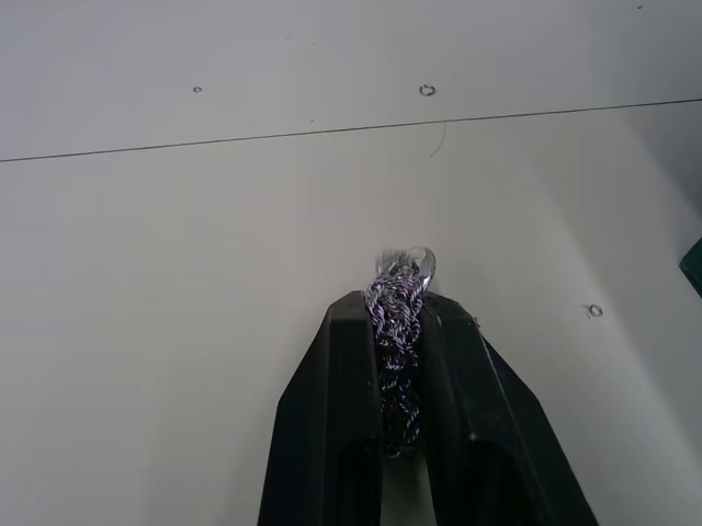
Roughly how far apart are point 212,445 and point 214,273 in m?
0.043

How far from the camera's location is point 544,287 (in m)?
0.107

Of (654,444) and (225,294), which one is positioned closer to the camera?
(654,444)

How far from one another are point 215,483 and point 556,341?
7.9 centimetres

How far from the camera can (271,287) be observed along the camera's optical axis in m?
0.108

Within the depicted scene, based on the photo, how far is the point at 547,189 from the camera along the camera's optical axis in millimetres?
127

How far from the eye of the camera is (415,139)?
0.142m

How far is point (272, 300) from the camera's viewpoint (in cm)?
10.5

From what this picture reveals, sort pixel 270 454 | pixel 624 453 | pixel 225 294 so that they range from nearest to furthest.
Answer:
pixel 270 454 < pixel 624 453 < pixel 225 294

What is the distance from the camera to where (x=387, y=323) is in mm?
86

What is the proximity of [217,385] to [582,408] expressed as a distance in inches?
3.07

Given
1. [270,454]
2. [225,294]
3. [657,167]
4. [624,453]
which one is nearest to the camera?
[270,454]

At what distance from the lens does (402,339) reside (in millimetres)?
83

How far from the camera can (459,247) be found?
4.46 inches

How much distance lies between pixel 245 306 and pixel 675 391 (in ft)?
0.323

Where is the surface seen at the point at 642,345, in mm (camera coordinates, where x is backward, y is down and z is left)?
(-98, 19, -67)

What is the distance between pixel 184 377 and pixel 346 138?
8.9 centimetres

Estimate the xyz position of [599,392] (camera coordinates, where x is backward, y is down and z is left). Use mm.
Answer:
(-92, 28, -53)

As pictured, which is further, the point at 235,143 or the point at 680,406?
the point at 235,143

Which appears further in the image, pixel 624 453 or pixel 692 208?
pixel 692 208

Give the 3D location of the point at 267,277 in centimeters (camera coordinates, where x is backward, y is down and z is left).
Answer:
(-11.0, 0.4, 2.1)

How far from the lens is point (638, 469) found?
0.084 m
